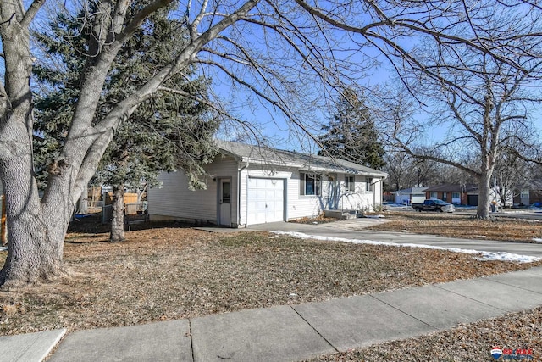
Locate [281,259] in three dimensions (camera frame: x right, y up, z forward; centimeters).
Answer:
(23, -174, 713)

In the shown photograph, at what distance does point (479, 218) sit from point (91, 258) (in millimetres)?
21906

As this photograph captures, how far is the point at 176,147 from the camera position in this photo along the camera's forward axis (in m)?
10.0

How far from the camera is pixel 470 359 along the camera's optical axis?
2.89 meters

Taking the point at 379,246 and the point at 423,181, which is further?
the point at 423,181

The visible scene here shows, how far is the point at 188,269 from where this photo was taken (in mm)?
6184

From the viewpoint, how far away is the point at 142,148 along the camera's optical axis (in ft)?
33.8

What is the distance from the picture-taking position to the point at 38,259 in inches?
185

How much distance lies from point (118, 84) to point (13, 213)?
556cm

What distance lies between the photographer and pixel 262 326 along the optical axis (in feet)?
11.8

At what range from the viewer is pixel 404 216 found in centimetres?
2227

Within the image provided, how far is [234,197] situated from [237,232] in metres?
2.13

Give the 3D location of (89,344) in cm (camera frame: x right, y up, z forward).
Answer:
(-177, -160, 314)

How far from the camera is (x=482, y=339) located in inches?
130

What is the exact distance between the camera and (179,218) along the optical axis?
53.6ft

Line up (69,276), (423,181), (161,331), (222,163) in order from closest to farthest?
(161,331) < (69,276) < (222,163) < (423,181)

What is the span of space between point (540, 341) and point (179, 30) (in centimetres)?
996

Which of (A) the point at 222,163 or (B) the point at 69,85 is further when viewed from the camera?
(A) the point at 222,163

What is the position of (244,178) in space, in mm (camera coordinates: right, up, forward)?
(-1127, 107, 13609)

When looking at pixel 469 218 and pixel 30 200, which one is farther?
pixel 469 218

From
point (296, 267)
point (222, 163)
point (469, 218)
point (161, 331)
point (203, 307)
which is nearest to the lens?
point (161, 331)

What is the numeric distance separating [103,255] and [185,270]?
286 cm

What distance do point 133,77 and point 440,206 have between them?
29254 mm
